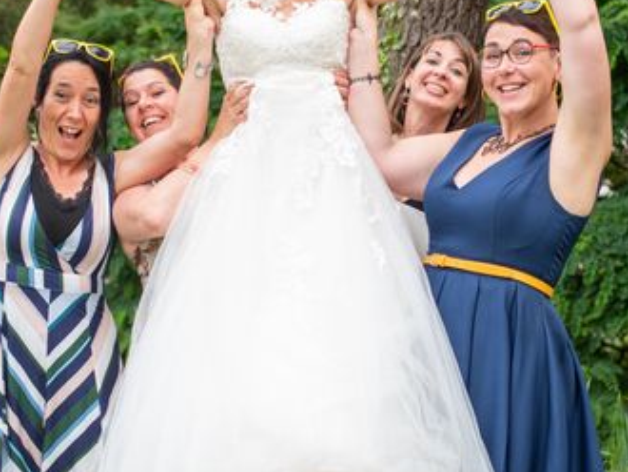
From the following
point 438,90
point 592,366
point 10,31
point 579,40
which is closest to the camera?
point 579,40

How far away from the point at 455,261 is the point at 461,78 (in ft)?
2.65

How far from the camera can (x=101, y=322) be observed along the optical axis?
4289 mm

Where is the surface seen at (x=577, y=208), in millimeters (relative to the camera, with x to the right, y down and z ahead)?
(657, -69, 3788)

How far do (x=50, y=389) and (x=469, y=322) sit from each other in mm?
1200

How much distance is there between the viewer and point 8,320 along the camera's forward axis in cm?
421

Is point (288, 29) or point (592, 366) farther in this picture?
point (592, 366)

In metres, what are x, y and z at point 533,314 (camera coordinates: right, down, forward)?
(0.55, 0.20, 3.79)

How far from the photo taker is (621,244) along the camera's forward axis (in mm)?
10112

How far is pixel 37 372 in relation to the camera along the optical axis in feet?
13.8

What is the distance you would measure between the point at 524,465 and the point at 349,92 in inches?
45.4

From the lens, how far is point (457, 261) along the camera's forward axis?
3.89 metres

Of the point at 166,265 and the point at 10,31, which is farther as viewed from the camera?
the point at 10,31

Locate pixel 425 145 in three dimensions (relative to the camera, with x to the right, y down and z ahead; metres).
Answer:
(0.31, -0.25, 4.18)

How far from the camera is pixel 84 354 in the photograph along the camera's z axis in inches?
167

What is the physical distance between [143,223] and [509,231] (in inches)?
42.0

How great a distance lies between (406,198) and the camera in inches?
171

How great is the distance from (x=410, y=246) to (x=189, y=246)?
1.86ft

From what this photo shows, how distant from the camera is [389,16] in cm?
692

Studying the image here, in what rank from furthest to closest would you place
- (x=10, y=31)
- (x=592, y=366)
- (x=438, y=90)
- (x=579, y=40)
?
(x=10, y=31) → (x=592, y=366) → (x=438, y=90) → (x=579, y=40)

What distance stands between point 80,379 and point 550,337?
1.31 meters

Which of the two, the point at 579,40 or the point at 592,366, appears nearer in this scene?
the point at 579,40

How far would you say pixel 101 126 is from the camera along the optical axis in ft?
14.4
